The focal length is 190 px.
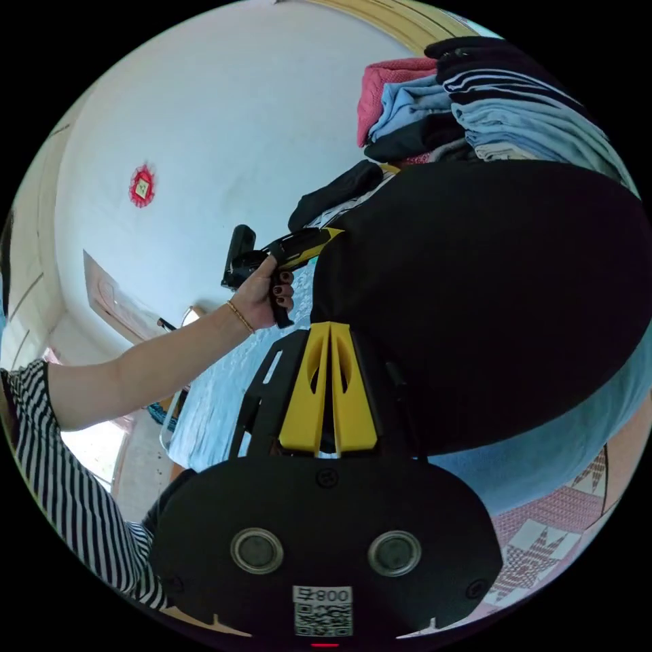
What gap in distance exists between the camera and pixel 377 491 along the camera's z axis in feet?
0.133

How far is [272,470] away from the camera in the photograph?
0.046 metres

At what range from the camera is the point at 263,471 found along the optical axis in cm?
4.5

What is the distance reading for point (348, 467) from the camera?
0.047 metres

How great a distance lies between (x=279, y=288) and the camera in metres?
0.256

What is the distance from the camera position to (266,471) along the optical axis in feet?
0.148

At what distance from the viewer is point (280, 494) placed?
0.040 meters

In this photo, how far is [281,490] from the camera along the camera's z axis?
0.041m
